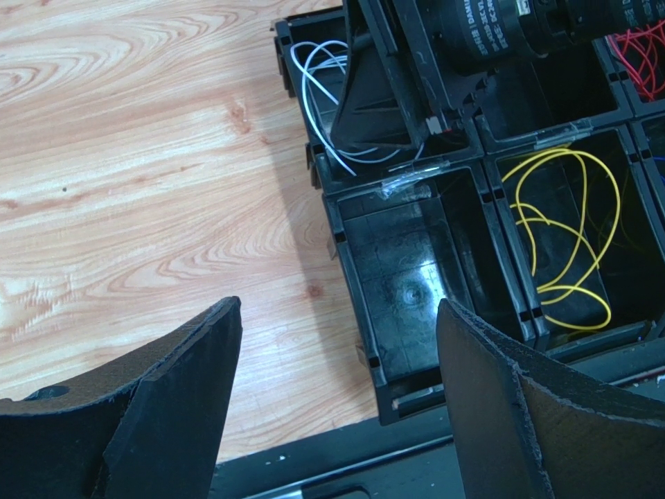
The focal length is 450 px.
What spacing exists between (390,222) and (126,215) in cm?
23.0

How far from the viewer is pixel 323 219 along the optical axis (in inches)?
15.64

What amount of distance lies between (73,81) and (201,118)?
0.12m

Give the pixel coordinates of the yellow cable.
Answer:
[562,154]

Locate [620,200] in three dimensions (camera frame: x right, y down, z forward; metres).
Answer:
(0.227, -0.038, 0.348)

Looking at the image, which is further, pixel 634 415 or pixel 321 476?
pixel 321 476

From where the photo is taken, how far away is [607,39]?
1.119 feet

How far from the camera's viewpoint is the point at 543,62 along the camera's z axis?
40.2 centimetres

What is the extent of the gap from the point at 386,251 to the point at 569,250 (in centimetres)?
16.5

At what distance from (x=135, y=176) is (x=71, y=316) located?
13.0 cm

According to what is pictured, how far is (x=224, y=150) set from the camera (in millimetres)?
403

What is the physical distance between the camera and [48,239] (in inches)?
15.19

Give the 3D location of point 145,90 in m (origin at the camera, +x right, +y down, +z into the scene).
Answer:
(-0.169, -0.143, 0.407)

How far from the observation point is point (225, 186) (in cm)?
39.8

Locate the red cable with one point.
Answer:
(645, 57)

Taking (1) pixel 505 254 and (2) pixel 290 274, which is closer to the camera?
(1) pixel 505 254

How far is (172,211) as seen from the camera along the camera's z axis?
39.3 centimetres

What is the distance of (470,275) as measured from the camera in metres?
0.39

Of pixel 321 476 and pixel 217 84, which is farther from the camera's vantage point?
pixel 217 84
